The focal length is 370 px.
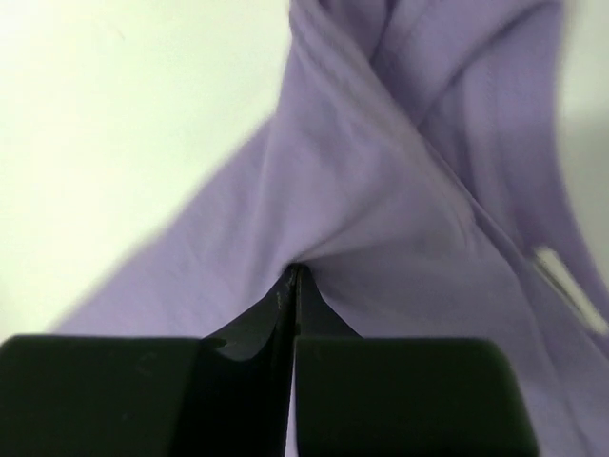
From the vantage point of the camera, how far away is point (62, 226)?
24.0 cm

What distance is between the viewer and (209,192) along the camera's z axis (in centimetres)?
17.5

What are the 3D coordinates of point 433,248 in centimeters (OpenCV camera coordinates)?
(4.0, 0.7, 12.4)

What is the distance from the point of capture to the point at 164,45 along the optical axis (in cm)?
16.4

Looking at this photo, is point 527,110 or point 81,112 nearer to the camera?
point 527,110

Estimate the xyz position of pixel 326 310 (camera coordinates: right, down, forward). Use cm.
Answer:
(0.4, 2.2, 9.7)

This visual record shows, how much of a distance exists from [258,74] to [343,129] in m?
0.043

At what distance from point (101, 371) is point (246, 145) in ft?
0.439

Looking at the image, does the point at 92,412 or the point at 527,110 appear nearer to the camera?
the point at 92,412

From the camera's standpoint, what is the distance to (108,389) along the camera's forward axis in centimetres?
3.1

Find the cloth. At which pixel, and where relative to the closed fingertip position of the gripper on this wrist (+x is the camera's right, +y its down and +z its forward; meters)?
(380,220), offset (0.029, -0.021, -0.018)

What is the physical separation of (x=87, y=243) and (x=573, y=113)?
254 millimetres

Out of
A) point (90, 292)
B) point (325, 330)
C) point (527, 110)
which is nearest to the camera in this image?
point (325, 330)

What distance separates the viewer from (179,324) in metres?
0.211

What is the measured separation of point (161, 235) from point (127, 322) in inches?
2.92

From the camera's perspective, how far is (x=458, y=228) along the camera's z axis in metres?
0.117

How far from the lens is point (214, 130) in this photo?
0.163m

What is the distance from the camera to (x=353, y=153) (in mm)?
133
